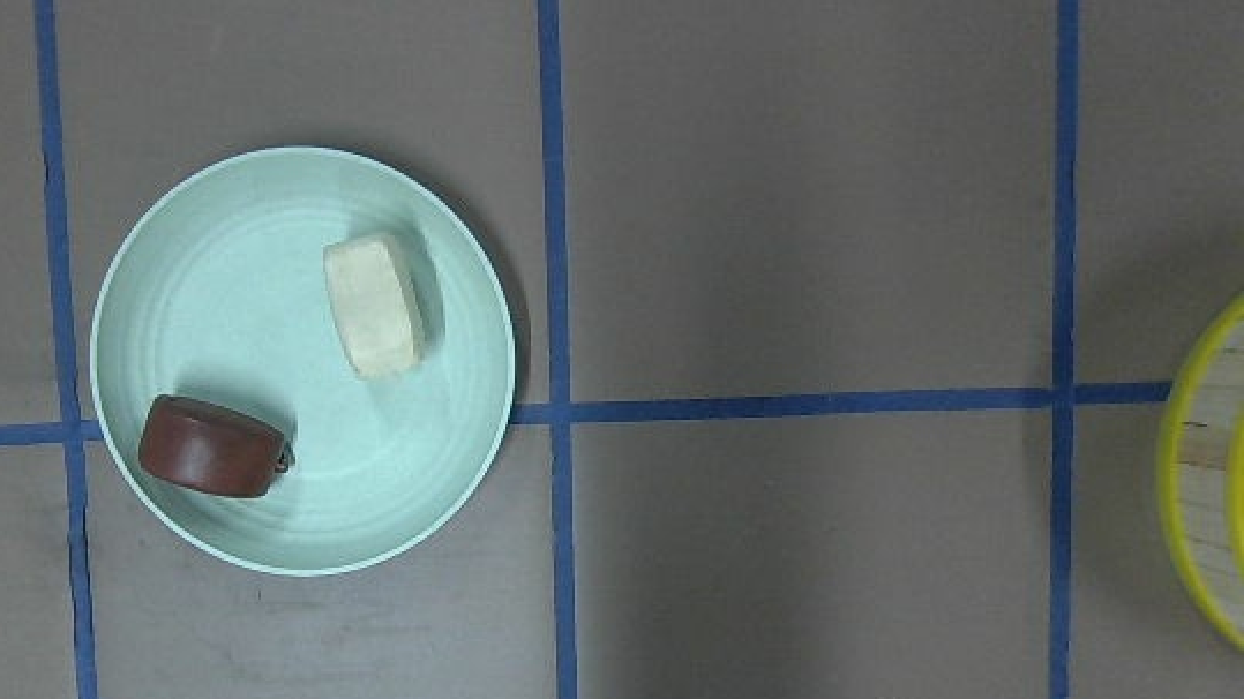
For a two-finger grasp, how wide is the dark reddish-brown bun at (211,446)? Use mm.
41 millimetres
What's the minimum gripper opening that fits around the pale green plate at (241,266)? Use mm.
200 millimetres
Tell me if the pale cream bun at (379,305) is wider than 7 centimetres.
nope
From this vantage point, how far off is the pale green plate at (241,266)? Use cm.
51.8 centimetres
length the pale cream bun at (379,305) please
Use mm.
62 millimetres
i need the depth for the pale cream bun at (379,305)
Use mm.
472 millimetres
